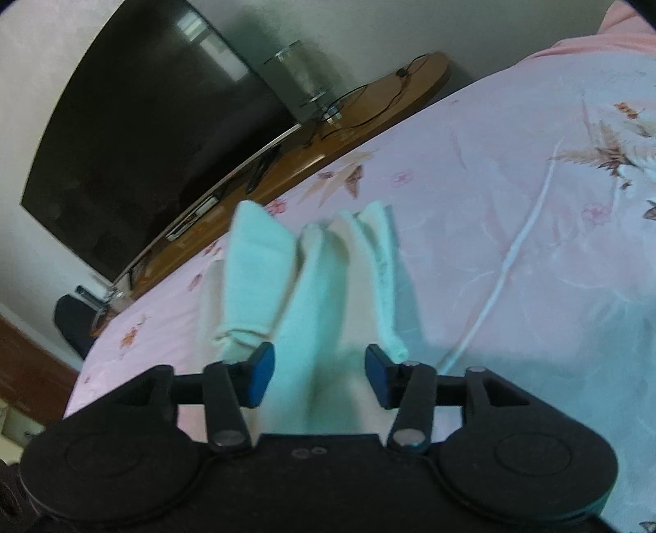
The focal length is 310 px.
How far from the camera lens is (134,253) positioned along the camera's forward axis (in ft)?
3.786

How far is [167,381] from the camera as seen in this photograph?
7.9cm

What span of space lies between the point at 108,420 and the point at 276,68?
99.7cm

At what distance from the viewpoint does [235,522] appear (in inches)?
1.37

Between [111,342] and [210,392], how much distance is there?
740 millimetres

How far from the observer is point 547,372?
0.129 meters

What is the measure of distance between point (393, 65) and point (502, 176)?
0.905 meters

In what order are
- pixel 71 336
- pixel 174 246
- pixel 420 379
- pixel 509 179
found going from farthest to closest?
pixel 71 336 > pixel 174 246 > pixel 509 179 > pixel 420 379

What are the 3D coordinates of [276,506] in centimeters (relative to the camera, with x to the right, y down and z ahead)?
(-0.7, 3.7, 4.0)

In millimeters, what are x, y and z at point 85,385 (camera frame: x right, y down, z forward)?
(-617, 278, 588)

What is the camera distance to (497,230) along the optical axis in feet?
0.669

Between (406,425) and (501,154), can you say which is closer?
(406,425)

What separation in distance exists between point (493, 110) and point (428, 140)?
96 mm

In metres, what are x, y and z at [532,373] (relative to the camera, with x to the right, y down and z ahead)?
(0.117, 0.052, 0.134)

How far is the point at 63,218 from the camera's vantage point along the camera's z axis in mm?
990

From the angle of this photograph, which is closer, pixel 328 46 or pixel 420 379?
pixel 420 379

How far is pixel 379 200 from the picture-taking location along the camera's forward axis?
0.313m

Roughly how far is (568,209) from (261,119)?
0.822 metres

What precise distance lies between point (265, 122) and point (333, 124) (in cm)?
20.1

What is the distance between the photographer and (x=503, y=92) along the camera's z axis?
0.297m

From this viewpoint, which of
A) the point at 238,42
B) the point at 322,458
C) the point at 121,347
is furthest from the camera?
the point at 238,42

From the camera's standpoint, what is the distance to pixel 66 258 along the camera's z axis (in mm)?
1526

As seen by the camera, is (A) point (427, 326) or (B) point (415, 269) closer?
(A) point (427, 326)
